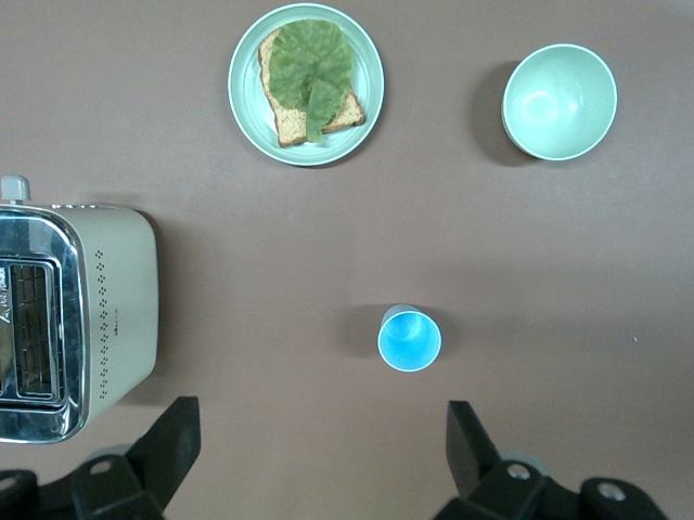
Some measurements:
Is the blue cup located at (408, 335) located at the right of the gripper, in this picture? True or false? True.
How far ahead along the tool axis is the blue cup located at (408, 335) from the TCP? 41.9cm ahead.
